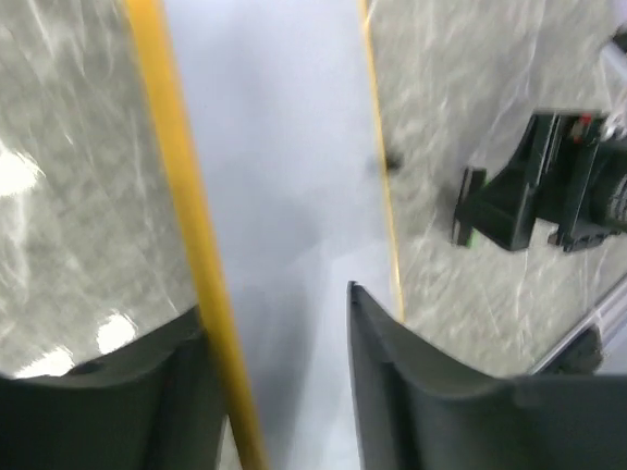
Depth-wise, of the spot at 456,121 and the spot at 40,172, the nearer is the spot at 40,172.
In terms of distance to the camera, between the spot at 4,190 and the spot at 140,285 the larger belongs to the spot at 140,285.
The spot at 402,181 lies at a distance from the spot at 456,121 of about 3.4 inches.
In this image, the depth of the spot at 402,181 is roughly 15.5 inches.
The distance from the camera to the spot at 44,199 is 10.3 inches.
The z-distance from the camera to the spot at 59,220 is 10.5 inches.
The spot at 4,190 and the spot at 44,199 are 0.8 inches apart.
